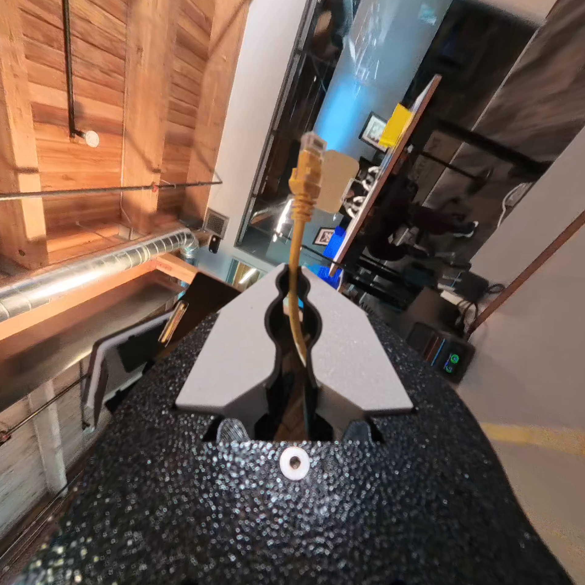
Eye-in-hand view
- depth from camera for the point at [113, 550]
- 39 millimeters.
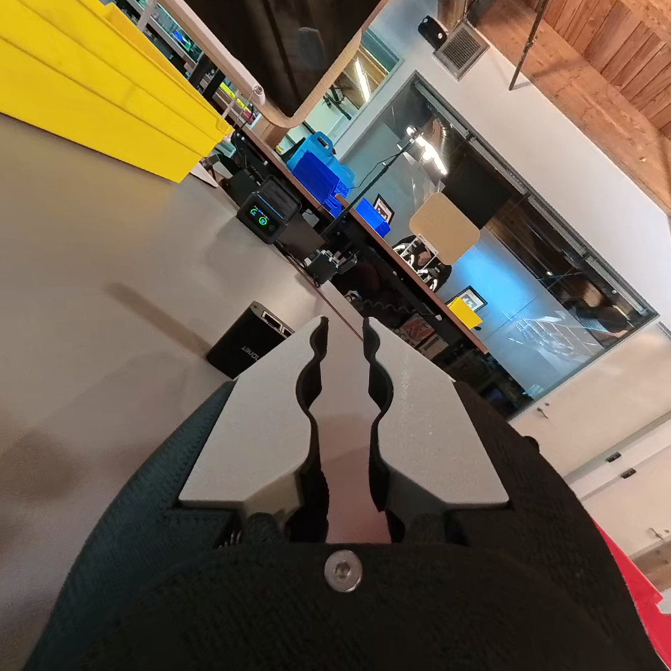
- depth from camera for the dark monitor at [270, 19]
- 513 millimeters.
